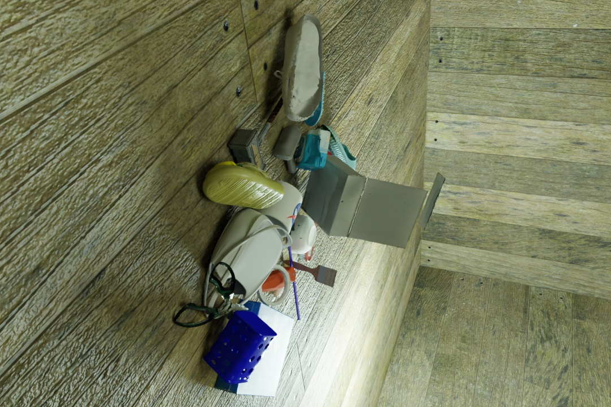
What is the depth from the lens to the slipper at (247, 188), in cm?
97.2
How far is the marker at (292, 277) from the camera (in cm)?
134.1
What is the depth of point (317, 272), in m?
1.303
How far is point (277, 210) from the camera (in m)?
1.095
